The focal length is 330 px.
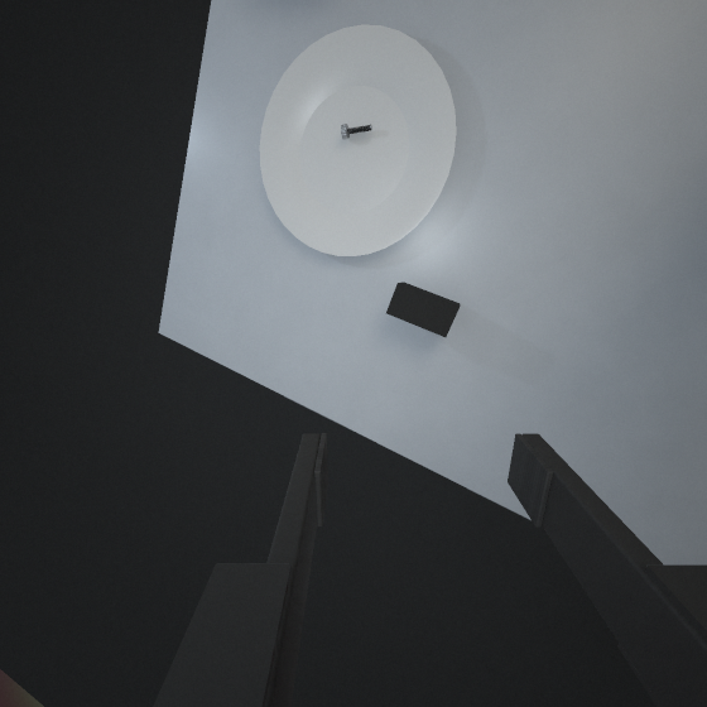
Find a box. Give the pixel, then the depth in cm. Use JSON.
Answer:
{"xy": [423, 308], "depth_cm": 36.2}

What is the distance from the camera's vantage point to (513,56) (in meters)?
0.326

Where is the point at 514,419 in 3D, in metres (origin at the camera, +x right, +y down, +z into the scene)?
(0.195, 0.080, 0.402)

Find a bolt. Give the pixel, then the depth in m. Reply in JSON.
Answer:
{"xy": [354, 130], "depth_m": 0.372}

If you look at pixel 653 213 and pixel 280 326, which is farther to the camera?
pixel 280 326

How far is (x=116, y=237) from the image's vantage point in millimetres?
1459

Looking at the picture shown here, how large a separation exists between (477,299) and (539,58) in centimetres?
23.4

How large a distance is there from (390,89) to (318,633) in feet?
6.872

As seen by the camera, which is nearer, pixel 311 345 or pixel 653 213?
pixel 653 213

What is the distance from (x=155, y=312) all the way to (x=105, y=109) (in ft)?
2.683

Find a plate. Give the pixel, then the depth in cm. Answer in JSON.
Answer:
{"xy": [364, 168], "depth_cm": 38.7}

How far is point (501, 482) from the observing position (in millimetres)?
425

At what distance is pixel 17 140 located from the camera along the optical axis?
1507mm

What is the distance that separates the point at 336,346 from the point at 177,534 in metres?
1.894

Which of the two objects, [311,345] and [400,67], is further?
[311,345]

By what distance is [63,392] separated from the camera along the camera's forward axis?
1804mm

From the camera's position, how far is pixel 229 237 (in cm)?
46.4

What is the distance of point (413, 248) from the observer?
39.4 cm

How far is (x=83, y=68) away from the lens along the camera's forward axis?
1.319 meters

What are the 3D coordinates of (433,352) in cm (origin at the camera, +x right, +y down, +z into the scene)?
(10.0, -0.1, 41.4)
